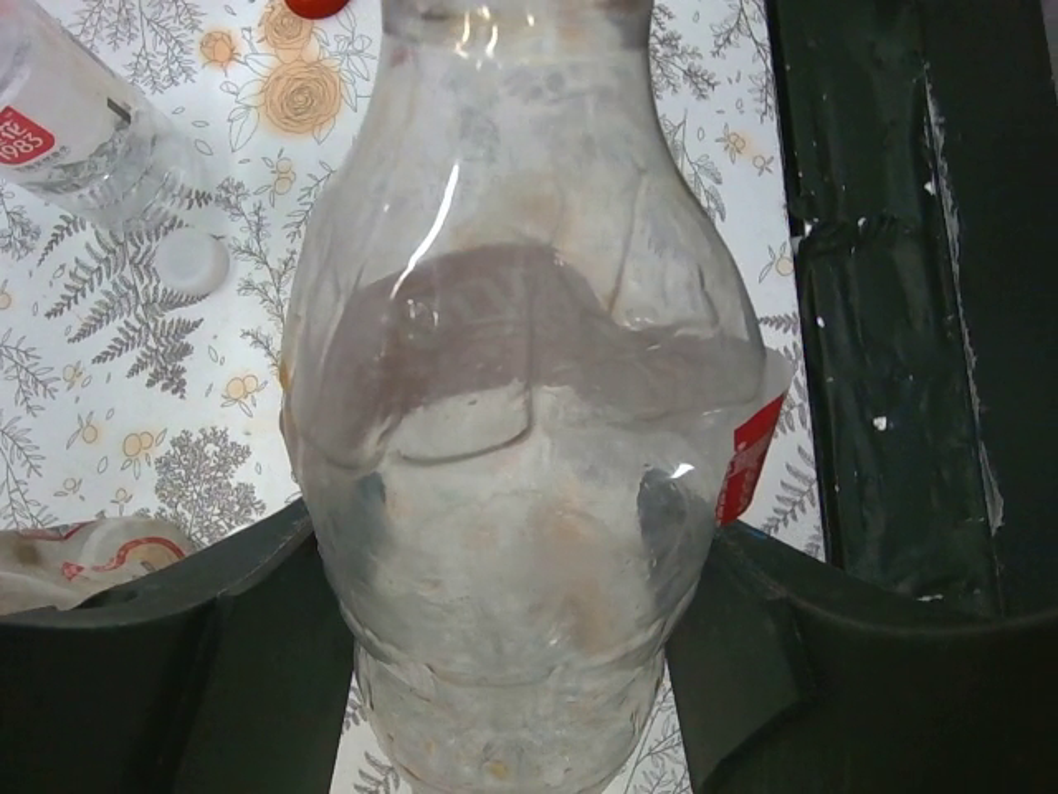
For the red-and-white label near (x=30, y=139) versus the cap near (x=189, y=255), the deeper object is the cap.
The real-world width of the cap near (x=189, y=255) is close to 3.6 centimeters.
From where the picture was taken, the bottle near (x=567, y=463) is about 7.7 centimeters away.
